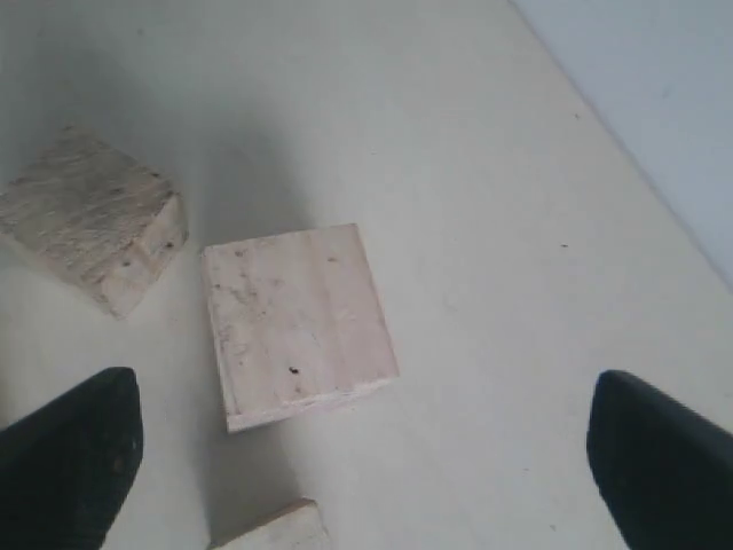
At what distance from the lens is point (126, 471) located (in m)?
0.113

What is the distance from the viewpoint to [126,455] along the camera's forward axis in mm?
113

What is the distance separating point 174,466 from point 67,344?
0.068 metres

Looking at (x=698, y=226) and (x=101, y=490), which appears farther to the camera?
(x=698, y=226)

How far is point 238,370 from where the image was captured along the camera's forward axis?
0.610 ft

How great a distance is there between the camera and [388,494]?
0.776 ft

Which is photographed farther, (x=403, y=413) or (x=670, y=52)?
(x=670, y=52)

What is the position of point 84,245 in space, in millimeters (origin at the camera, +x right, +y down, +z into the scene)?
(-101, -3, 204)

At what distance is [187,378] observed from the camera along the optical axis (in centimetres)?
24.0

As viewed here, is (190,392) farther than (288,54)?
No

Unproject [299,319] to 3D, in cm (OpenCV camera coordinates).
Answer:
(-2.3, 2.3, 19.6)

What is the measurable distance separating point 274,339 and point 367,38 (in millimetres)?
214

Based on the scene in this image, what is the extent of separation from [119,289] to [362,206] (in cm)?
12.3

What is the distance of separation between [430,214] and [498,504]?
140mm

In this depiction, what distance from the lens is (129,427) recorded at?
114 millimetres

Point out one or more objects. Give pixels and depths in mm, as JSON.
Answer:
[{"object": "second-largest cube", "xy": [300, 325], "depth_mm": 195}, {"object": "twisted cube", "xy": [93, 217], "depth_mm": 209}]

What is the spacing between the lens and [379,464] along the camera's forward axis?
240mm

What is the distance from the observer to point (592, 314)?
290 millimetres
